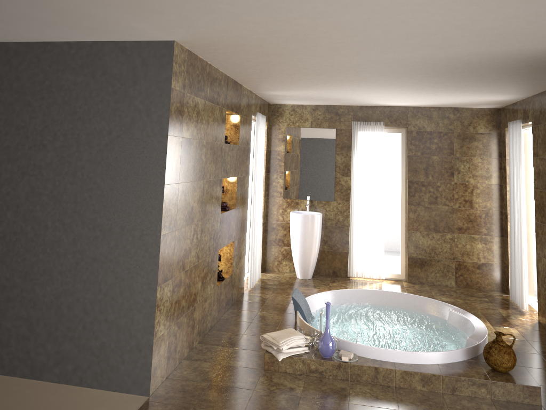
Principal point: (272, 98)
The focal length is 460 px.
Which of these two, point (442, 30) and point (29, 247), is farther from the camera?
point (29, 247)

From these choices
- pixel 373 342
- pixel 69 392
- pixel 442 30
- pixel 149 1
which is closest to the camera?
pixel 149 1

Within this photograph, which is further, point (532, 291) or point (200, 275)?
point (532, 291)

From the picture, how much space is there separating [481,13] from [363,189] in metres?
4.51

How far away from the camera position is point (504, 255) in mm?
6296

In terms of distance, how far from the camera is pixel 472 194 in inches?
255

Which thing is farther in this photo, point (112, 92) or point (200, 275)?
point (200, 275)

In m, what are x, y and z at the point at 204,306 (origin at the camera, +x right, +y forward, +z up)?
(-0.63, 4.24, -1.91)

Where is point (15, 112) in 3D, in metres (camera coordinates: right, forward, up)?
(-2.04, 3.64, -0.11)

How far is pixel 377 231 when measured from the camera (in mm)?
6609

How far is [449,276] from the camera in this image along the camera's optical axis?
639cm

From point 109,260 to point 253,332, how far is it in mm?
1803

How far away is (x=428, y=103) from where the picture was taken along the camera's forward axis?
637 centimetres

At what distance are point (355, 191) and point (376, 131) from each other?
0.94 metres

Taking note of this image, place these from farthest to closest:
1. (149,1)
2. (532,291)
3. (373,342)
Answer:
(532,291), (373,342), (149,1)

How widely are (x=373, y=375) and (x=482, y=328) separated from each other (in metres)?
1.34

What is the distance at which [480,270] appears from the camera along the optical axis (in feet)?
20.8

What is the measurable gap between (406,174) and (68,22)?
5.24 m

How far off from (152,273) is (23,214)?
1132 millimetres

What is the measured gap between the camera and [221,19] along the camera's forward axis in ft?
9.52

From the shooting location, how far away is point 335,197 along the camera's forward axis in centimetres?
682

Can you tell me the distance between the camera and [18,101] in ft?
12.0

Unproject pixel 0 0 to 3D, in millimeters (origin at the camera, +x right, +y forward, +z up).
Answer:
(-1600, 2704, 578)
